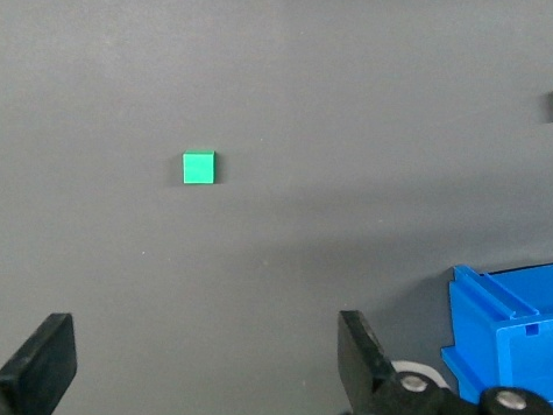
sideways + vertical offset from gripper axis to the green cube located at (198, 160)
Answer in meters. It's 0.035 meters to the left and 0.043 meters up in the gripper's frame.
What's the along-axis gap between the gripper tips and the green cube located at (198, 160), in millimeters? Roughly 374 millimeters.
